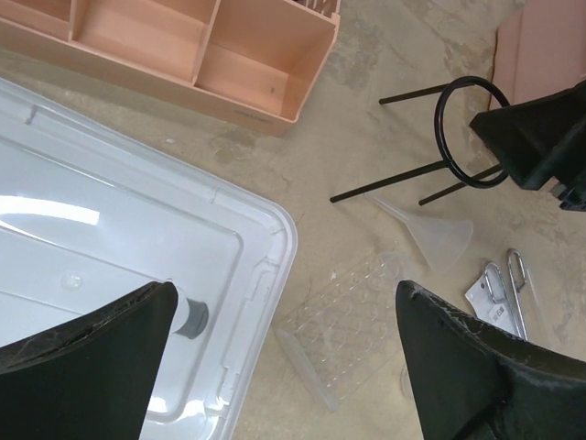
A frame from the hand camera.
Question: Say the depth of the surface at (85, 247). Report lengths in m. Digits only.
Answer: 0.283

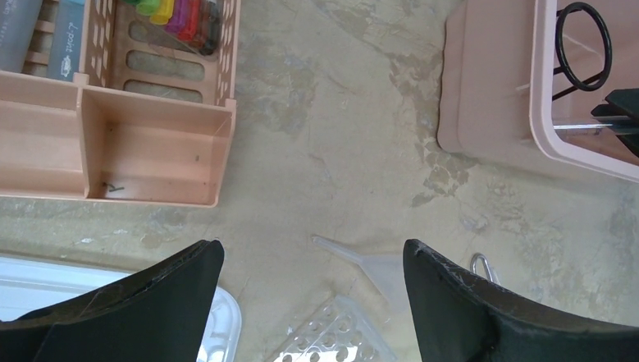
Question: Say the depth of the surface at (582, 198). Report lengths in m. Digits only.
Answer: 0.513

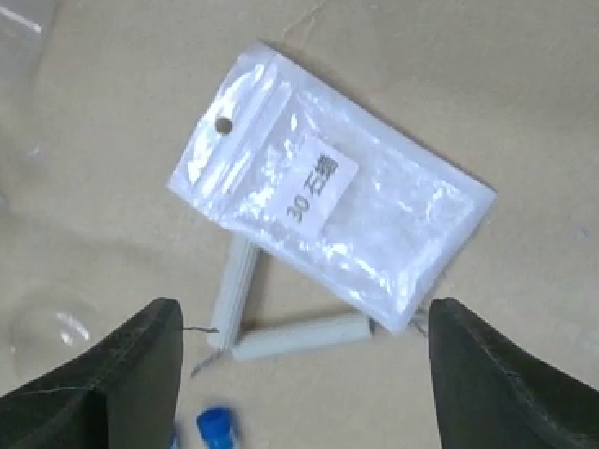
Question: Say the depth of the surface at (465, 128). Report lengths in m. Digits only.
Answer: 0.228

